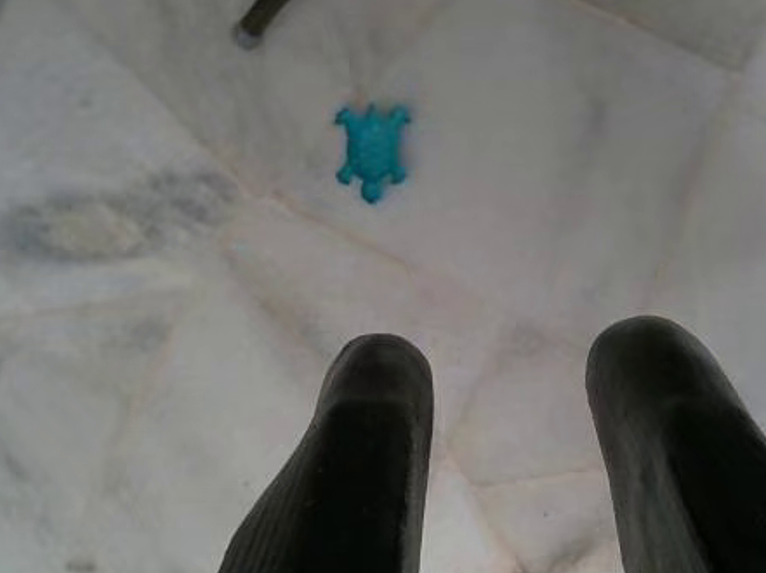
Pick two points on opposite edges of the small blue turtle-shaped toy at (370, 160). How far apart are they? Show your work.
Actual size ≈ 9.3 cm
Opposite edges: (368, 202), (374, 104)
Size in the image = √((374 - 368)² + (202 - 104)²) = 98 px
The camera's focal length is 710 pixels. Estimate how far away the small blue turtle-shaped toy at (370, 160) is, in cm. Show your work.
Depth = focal length · actual size / size in the image = 710 · 9.3 / 98 = 67.4 cm
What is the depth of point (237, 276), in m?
0.70
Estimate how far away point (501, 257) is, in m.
0.66
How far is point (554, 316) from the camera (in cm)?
65.8
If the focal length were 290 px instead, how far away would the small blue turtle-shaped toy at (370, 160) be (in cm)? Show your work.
Depth = focal length · actual size / size in the image = 290 · 9.3 / 98 = 27.5 cm
